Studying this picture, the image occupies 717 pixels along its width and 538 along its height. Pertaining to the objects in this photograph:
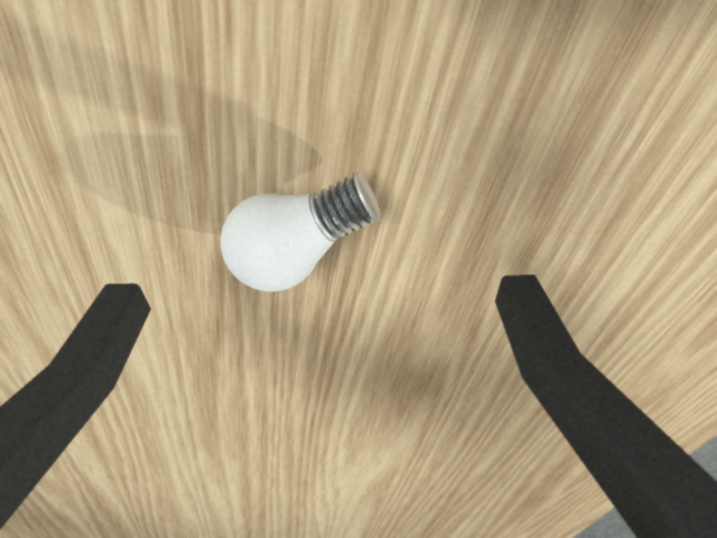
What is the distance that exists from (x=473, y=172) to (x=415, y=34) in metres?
0.049

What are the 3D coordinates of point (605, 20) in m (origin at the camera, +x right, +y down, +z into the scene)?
(0.068, -0.069, 0.118)

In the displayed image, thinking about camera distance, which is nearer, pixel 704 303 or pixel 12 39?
pixel 12 39

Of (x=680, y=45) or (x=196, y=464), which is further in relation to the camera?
(x=196, y=464)

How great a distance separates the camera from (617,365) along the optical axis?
22.5cm

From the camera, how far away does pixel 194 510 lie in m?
0.330

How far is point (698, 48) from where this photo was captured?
124 mm

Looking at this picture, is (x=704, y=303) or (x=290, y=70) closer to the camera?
(x=290, y=70)

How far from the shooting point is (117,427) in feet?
0.812

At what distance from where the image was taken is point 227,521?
34.8 cm

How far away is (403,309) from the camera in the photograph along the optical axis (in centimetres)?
19.1

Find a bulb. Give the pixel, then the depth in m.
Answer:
(292, 231), 0.129 m

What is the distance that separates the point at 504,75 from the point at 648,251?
0.102 m

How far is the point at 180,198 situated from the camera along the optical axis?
15.0 cm

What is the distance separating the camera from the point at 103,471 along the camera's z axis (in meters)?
0.282

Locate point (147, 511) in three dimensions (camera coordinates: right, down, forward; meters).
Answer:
(-0.163, 0.187, 0.328)

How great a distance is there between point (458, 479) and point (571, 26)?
11.50 inches

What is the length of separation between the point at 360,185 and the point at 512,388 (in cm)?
16.5
